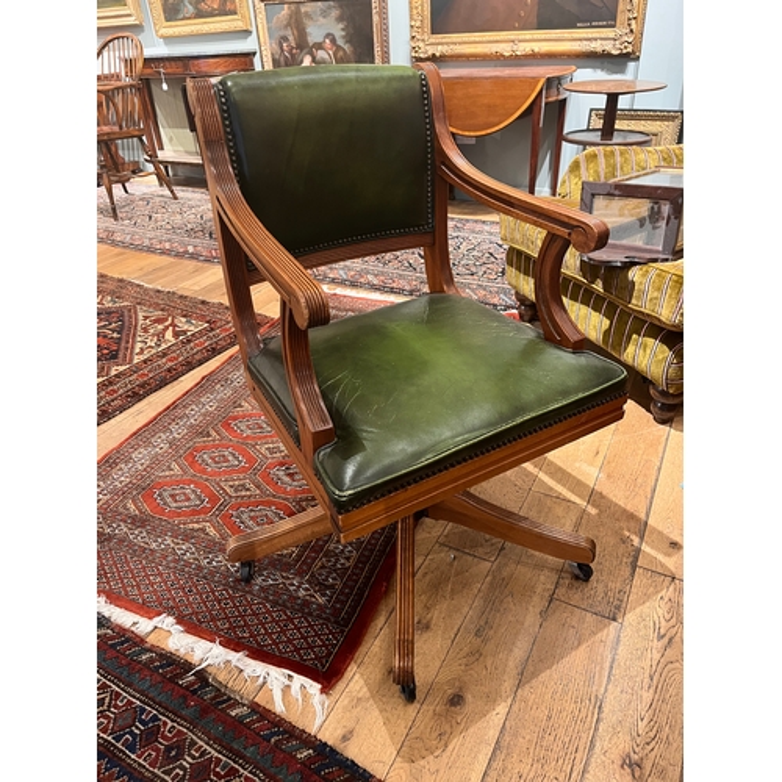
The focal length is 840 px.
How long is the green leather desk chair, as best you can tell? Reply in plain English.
It comes to about 0.98 m.
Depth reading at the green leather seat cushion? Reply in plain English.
Maybe 1.20 m.
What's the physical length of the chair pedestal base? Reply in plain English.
Maybe 0.62 m.
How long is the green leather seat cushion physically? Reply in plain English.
It comes to about 0.50 m.
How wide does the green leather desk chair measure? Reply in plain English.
0.59 m, roughly.
